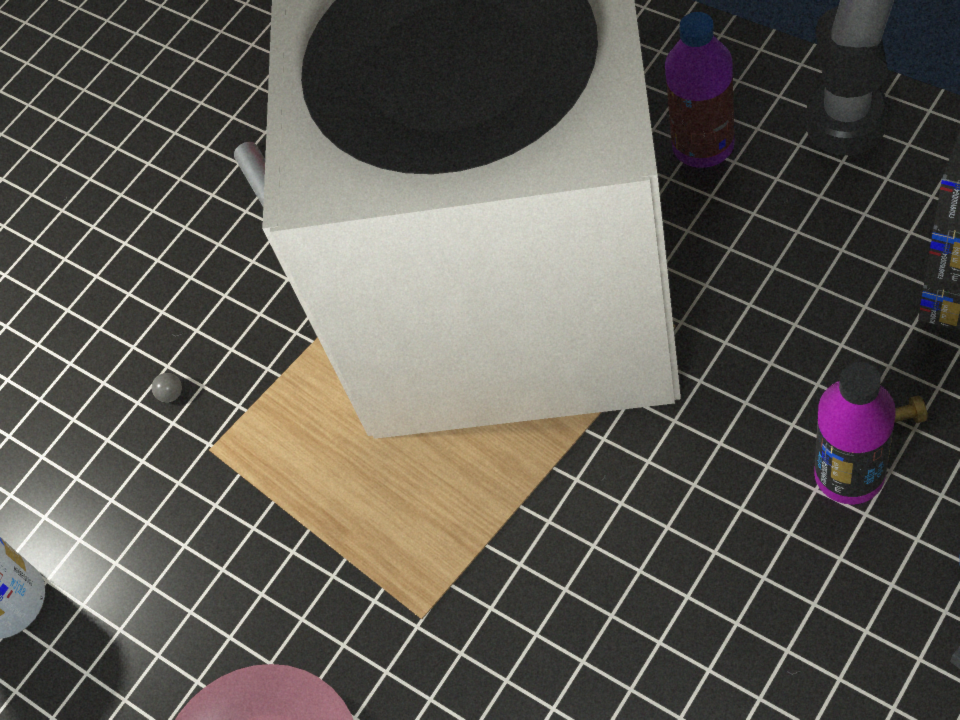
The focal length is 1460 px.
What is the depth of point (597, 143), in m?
1.05
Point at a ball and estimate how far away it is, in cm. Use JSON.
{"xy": [166, 387], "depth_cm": 137.7}
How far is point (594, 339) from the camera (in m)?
1.21
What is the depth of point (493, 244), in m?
1.08
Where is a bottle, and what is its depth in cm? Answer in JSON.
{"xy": [854, 435], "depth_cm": 113.2}
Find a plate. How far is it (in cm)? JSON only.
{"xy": [445, 78], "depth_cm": 109.8}
